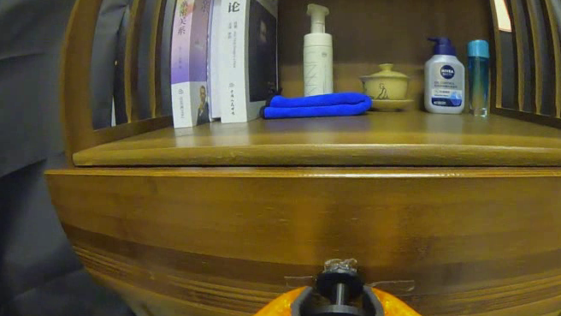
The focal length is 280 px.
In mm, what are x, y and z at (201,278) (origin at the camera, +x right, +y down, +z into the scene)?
(-62, 97, 182)

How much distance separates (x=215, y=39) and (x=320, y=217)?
0.310 metres

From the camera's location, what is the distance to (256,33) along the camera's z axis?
34.6cm

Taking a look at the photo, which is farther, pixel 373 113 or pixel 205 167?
pixel 373 113

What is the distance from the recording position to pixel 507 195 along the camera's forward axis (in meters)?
0.109

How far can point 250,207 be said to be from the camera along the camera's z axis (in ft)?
0.493

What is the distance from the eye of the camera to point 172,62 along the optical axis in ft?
1.043

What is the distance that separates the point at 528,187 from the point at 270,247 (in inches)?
5.96

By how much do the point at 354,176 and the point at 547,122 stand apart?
0.312 metres

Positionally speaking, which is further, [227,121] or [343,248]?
[227,121]

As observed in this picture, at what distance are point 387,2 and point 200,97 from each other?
371 mm

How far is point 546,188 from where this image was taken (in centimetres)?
10.0

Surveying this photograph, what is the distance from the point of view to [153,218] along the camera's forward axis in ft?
0.577

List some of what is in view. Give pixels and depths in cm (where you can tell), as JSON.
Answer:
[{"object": "white-and-blue bottle", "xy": [444, 80], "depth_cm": 33.7}, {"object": "slim teal bottle", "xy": [478, 74], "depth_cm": 32.5}, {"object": "white pump bottle", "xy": [317, 55], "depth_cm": 36.7}, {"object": "countertop", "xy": [356, 149]}, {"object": "dark round knob", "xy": [339, 286]}, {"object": "folded blue cloth", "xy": [317, 105], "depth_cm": 33.5}]

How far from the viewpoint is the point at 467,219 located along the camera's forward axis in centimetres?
11.9

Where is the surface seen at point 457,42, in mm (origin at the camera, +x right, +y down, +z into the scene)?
(296, -249, 386)

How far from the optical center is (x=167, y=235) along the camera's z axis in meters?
0.177

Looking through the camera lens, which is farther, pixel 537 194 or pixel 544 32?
pixel 544 32
